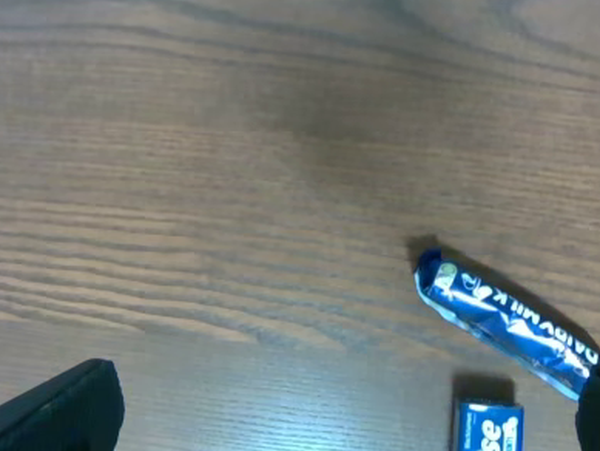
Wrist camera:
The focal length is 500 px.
> Which of these is closer to the viewer: the point at [574, 427] or the point at [192, 105]?
point at [574, 427]
> the depth at the point at [40, 357]? I need it in metres. Round it. Digits only.
0.35
> Checking: how far is the point at [239, 301] from my camera right now? I need it in metres. Round it. Digits only.
0.34
> what is distance between the point at [192, 105] and the point at [40, 357]
I need it in metres. Round it. Digits only.
0.20
> how far the point at [150, 272] from the point at [574, 427]
I need it in metres. Round it. Digits only.
0.29
> What's the distance from my viewpoint to the point at [426, 111]? I need it in metres. Round it. Digits only.
0.34
> Camera-to-point at [303, 88] range? I need it in metres. Round it. Digits only.
0.36
